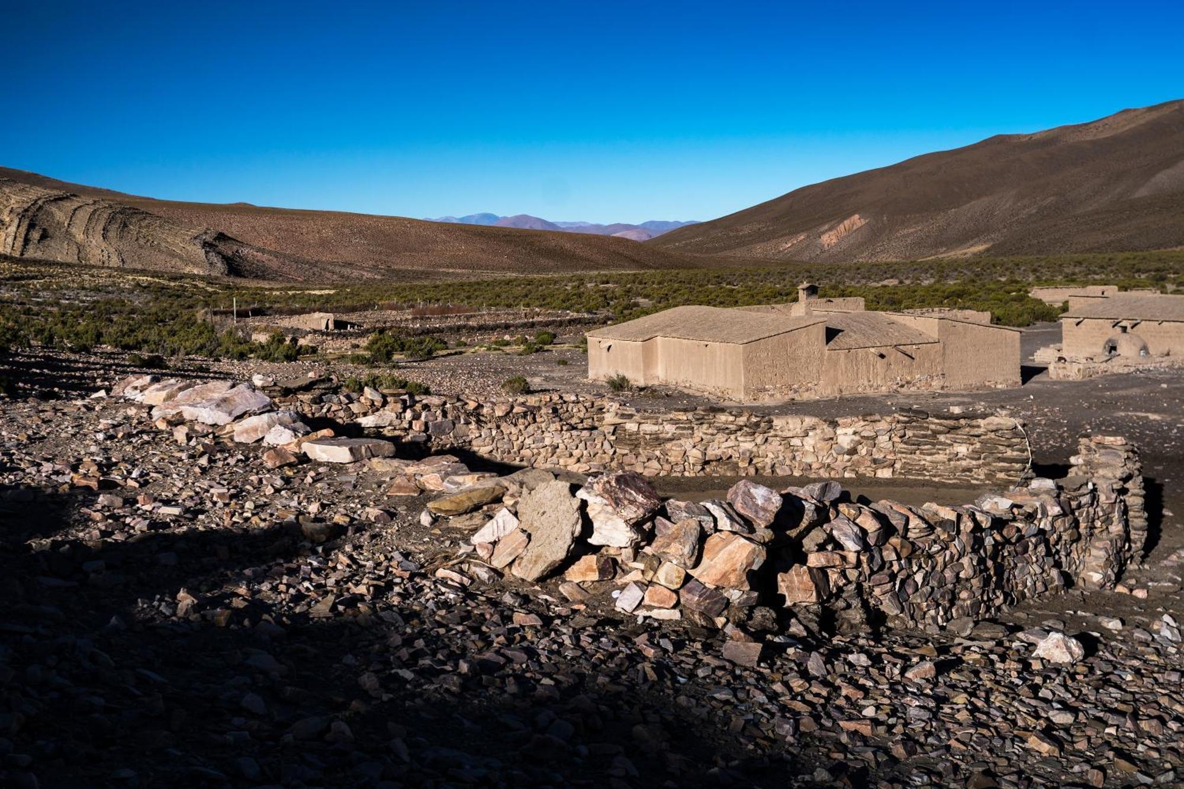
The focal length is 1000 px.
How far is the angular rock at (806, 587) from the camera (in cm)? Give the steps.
Endpoints: (777, 585), (828, 585)
Real span ≈ 35.2 cm
Span in pixels = 828 - 777 = 51 px
Depth = focal length · real span / span in pixels = 1000 · 35.2 / 51 = 690.2 cm
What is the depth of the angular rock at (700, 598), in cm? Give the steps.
Endpoints: (680, 588), (723, 611)
Real span ≈ 31.3 cm
Span in pixels = √((723 - 680)² + (611 - 588)²) = 49 px
Depth = focal length · real span / span in pixels = 1000 · 31.3 / 49 = 638.8 cm
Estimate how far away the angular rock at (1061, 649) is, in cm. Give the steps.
Endpoints: (1039, 642), (1083, 657)
Real span ≈ 31.4 cm
Span in pixels = √((1083 - 1039)² + (657 - 642)²) = 46 px
Depth = focal length · real span / span in pixels = 1000 · 31.4 / 46 = 682.6 cm
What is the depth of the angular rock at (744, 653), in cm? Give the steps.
Endpoints: (722, 648), (759, 656)
Real span ≈ 22.8 cm
Span in pixels = √((759 - 722)² + (656 - 648)²) = 38 px
Depth = focal length · real span / span in pixels = 1000 · 22.8 / 38 = 600.0 cm
